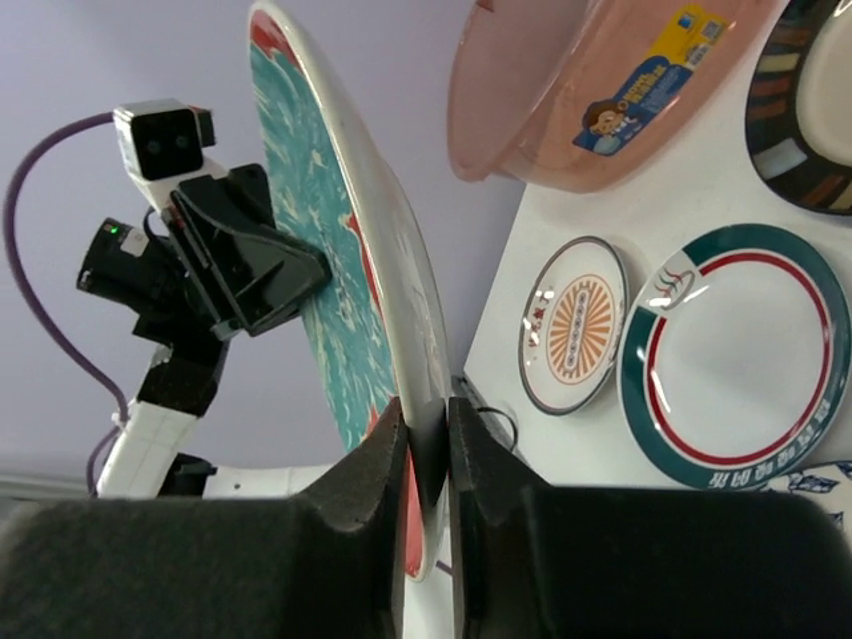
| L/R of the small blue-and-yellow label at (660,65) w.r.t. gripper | right |
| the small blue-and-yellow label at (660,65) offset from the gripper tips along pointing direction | 36 centimetres |
